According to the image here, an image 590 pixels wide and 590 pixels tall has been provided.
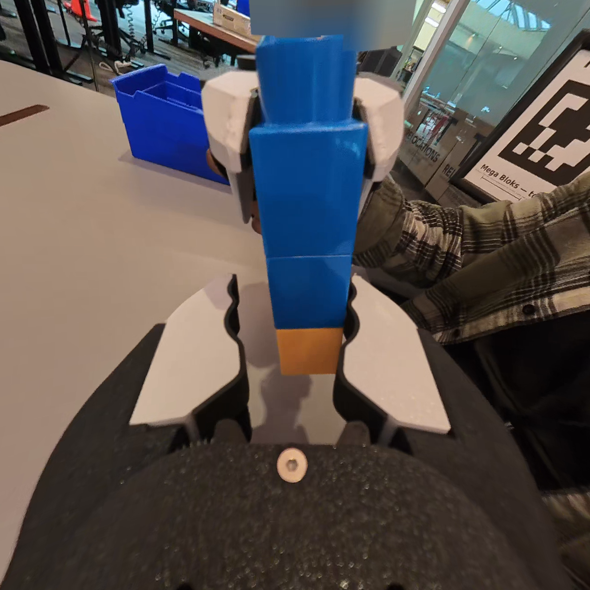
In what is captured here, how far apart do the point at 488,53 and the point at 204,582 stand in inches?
190.64

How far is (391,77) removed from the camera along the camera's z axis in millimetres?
3633

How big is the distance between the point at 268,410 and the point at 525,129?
759mm

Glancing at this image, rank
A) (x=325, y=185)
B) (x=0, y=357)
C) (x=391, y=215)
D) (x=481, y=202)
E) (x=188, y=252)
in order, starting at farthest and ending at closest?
(x=481, y=202), (x=188, y=252), (x=391, y=215), (x=0, y=357), (x=325, y=185)

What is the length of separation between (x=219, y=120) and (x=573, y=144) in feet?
2.415

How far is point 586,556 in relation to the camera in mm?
182

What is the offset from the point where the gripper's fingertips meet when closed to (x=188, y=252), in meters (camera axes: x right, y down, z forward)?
(-0.135, -0.045, 0.173)

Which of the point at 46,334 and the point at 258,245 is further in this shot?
the point at 258,245

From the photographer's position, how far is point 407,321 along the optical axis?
0.094 metres

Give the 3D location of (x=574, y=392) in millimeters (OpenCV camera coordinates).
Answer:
(248, 87, 220)

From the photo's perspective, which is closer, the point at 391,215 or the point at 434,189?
the point at 391,215

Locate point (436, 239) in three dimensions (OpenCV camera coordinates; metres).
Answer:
(0.197, -0.077, 0.346)

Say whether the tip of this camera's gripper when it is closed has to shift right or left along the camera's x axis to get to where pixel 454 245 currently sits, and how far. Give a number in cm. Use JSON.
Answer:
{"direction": "right", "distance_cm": 22.8}

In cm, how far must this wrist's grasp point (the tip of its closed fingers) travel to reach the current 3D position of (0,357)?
23.1

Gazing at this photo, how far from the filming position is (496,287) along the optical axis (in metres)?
0.322

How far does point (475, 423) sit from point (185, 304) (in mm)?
100

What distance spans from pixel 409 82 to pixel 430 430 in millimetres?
4679

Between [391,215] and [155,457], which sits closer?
[155,457]

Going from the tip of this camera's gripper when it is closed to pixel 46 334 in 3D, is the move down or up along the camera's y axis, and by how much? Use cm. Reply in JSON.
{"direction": "down", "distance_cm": 4.3}

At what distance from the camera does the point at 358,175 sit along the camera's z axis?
71mm

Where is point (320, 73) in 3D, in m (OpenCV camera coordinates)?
(0.006, -0.055, 0.061)

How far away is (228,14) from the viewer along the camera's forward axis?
1346mm

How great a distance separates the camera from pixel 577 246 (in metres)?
0.259

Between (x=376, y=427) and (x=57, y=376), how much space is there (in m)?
0.239

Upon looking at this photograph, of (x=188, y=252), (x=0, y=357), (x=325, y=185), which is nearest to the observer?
(x=325, y=185)

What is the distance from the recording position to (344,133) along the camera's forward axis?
6.5cm

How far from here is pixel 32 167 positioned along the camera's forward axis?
33.0 cm
